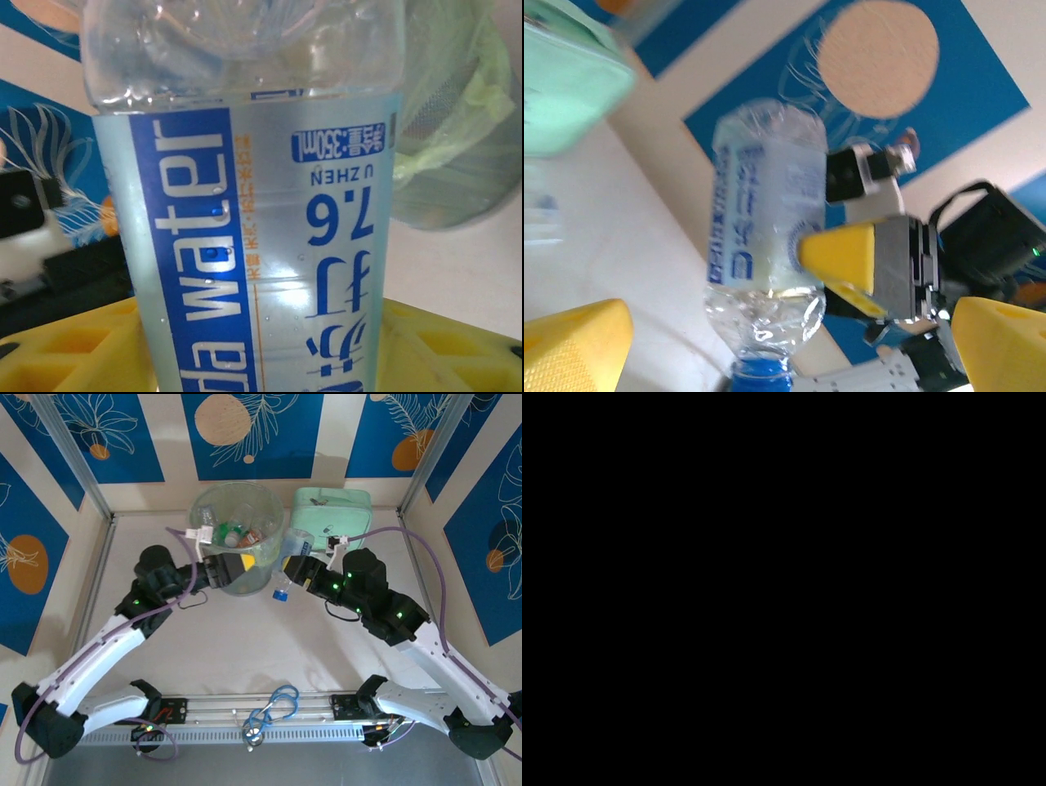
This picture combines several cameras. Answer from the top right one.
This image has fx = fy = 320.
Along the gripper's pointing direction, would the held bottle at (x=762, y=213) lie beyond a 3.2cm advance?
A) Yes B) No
A)
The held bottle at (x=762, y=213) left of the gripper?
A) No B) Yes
B)
